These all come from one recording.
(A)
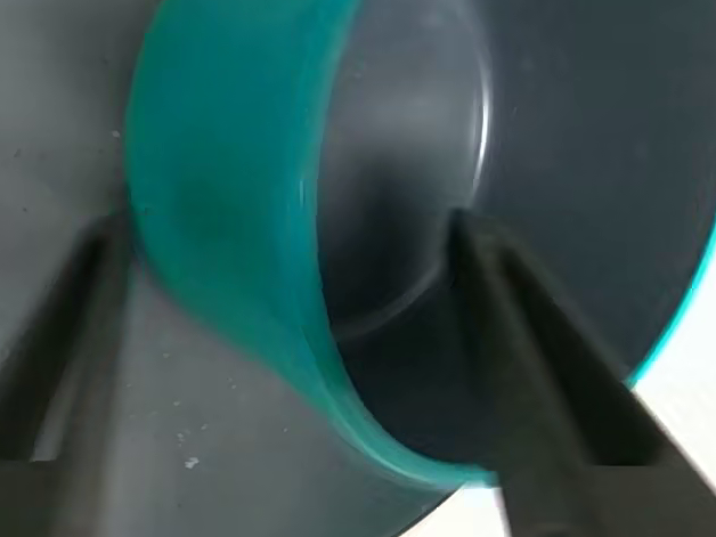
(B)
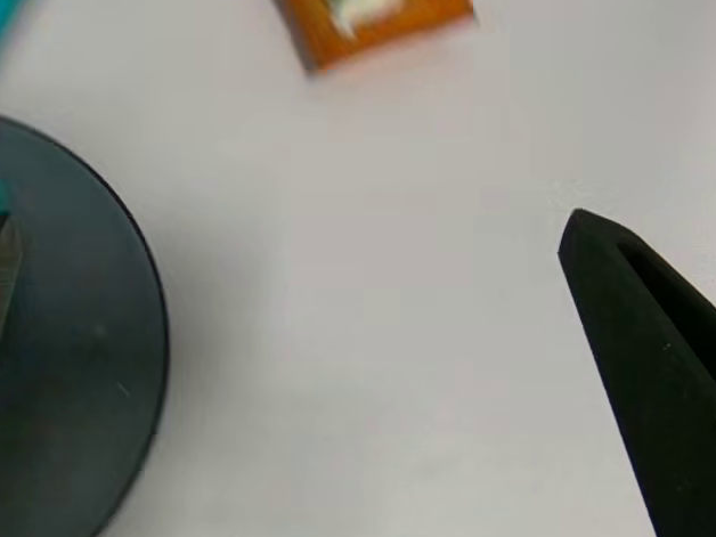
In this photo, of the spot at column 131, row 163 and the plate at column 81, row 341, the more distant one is the spot at column 131, row 163.
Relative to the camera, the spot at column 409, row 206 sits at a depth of 15 in.
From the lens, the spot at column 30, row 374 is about 12 in away.
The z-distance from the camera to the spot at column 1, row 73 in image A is 5 in.
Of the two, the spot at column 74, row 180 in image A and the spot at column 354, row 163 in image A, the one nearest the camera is the spot at column 74, row 180 in image A.
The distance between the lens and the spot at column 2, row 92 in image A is 5 in.
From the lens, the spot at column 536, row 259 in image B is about 16 in away.
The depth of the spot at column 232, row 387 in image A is 7 in.
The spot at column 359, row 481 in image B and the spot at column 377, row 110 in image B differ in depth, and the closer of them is the spot at column 359, row 481 in image B.
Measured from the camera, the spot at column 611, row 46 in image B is 18 in away.
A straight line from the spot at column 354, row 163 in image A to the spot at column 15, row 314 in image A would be 3 in long.
